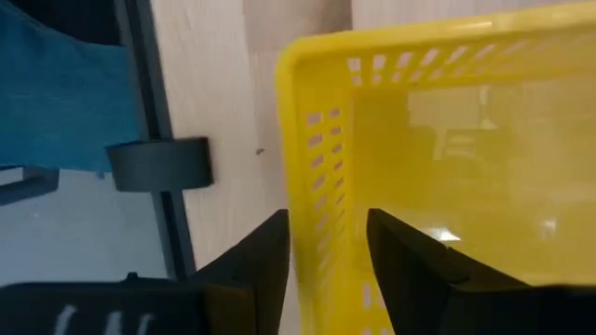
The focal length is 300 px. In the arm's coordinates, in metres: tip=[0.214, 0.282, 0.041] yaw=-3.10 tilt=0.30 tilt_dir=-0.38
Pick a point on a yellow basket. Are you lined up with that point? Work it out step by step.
Yellow basket: pixel (438, 117)
Going straight down, the gripper lands at: (328, 220)
Error right in the picture: about 0.040 m
Error up in the picture: about 0.034 m
Picture right, in the arm's axes = (cos(yaw), sin(yaw)) = (cos(-3.10), sin(-3.10)) = (-0.999, -0.042)
Picture up, in the arm's axes = (-sin(yaw), cos(yaw)) = (0.042, -0.999)
Move = error right * picture right + error up * picture up = 0.040 * (-0.999, -0.042) + 0.034 * (0.042, -0.999) = (-0.039, -0.036) m
New position = tip + move = (0.214, 0.282) + (-0.039, -0.036) = (0.175, 0.246) m
Length of the move = sqrt((-0.039)^2 + (-0.036)^2) = 0.053 m
Lined up (within 0.02 m)? 0.053 >= 0.02, so no
